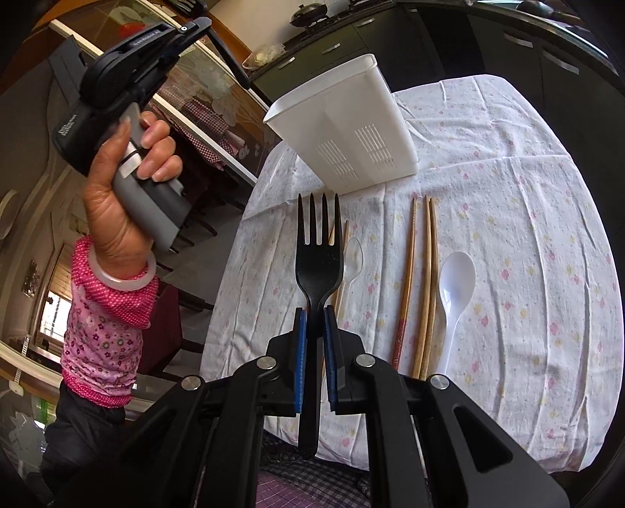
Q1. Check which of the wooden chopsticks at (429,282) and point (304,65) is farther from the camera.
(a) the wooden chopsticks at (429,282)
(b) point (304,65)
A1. b

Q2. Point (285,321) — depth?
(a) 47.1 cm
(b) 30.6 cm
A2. b

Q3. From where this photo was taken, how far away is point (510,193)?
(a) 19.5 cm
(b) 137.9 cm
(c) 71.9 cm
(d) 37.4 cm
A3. a

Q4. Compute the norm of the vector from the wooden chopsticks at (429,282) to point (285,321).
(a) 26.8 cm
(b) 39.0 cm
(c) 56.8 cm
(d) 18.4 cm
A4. d

